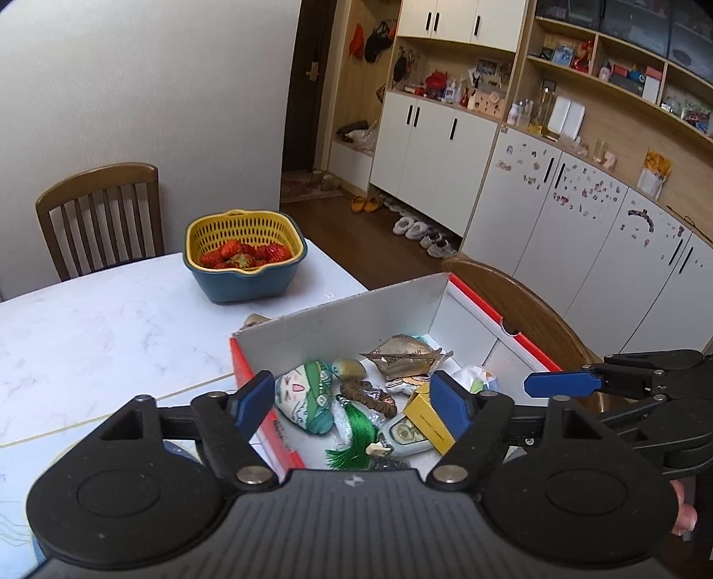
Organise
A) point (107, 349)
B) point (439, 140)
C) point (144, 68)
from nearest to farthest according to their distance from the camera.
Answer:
point (107, 349) → point (144, 68) → point (439, 140)

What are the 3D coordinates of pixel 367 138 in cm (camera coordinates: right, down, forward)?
(11.7, -131.4, 255.8)

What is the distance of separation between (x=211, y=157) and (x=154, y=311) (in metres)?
0.883

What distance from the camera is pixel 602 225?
1314mm

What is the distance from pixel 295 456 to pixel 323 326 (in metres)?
0.159

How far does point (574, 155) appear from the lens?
52.20 inches

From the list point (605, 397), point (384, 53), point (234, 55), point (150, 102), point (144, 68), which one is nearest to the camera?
point (605, 397)

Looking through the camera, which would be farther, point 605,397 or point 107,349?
point 605,397

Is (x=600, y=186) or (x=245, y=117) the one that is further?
(x=600, y=186)

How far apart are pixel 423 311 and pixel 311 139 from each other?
9.817ft

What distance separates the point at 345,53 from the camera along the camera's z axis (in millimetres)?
2375

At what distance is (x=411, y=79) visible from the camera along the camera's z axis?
2.194m

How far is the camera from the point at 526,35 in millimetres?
1245

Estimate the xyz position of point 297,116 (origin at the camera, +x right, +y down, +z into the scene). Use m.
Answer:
(-0.513, -1.653, 2.721)

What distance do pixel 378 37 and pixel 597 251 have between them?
8.205 ft

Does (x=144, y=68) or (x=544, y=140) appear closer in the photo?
(x=144, y=68)

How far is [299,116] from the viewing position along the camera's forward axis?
2.729 meters

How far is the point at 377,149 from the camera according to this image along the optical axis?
2457 millimetres

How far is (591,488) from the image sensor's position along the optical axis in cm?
4.5

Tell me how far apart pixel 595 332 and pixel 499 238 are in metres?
0.808

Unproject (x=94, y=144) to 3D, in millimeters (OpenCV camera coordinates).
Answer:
(-852, -501, 764)

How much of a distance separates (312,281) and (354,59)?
2.849 meters

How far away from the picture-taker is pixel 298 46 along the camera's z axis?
7.480ft
